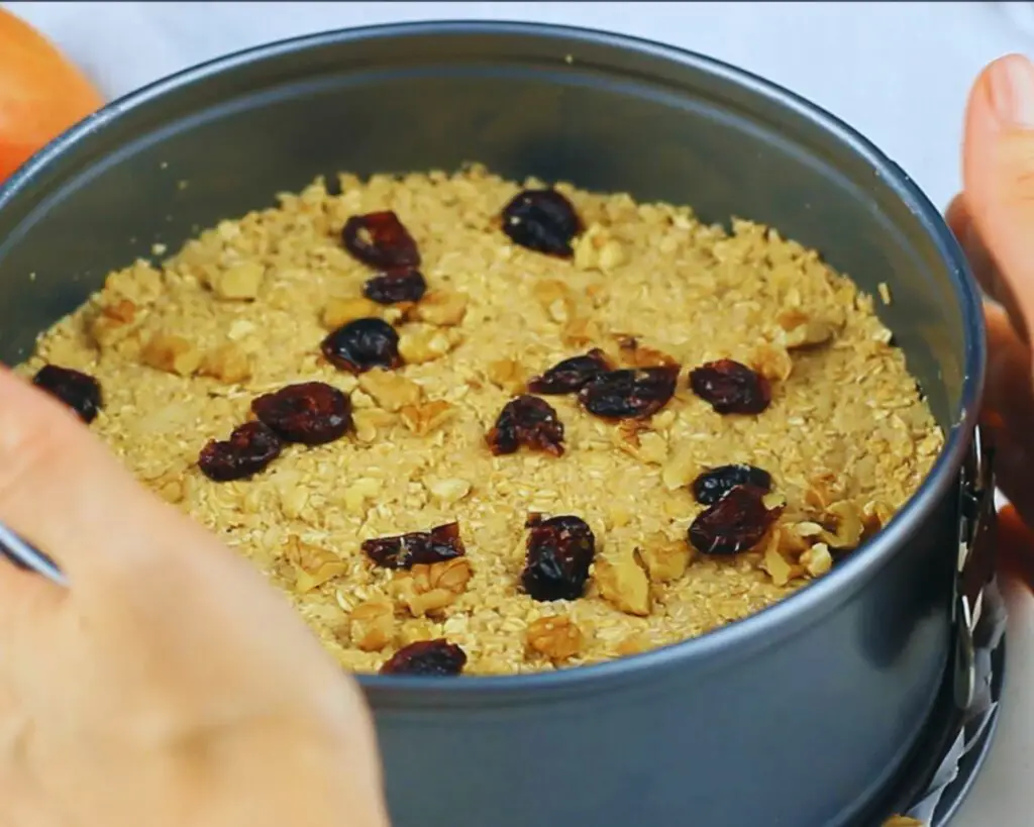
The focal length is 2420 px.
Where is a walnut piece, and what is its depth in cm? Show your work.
Pixel: (432, 585)
Endpoints: (399, 598), (471, 570)
Size in pixels = √((471 - 399)² + (598 - 570)²) = 77 px
Real size ≈ 1.4 cm
Distance = focal length · real size / size in pixels = 2420 · 1.4 / 77 = 44.0 cm
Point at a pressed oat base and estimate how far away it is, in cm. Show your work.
Pixel: (468, 379)
Endpoints: (27, 373), (939, 446)
Size in pixels = √((939 - 27)² + (446 - 373)²) = 915 px
Real size ≈ 18.2 cm
Distance = focal length · real size / size in pixels = 2420 · 18.2 / 915 = 48.1 cm
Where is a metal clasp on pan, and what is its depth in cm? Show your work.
Pixel: (973, 560)
Endpoints: (962, 709), (979, 428)
Size in pixels = √((979 - 962)² + (709 - 428)²) = 282 px
Real size ≈ 5.2 cm
Distance = focal length · real size / size in pixels = 2420 · 5.2 / 282 = 44.6 cm
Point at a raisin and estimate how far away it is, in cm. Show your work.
Pixel: (416, 547)
Endpoints: (367, 554), (462, 540)
Size in pixels = √((462 - 367)² + (554 - 540)²) = 96 px
Real size ≈ 1.8 cm
Distance = focal length · real size / size in pixels = 2420 · 1.8 / 96 = 45.4 cm
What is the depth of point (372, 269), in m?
0.520
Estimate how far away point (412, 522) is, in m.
0.456
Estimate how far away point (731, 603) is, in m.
0.441
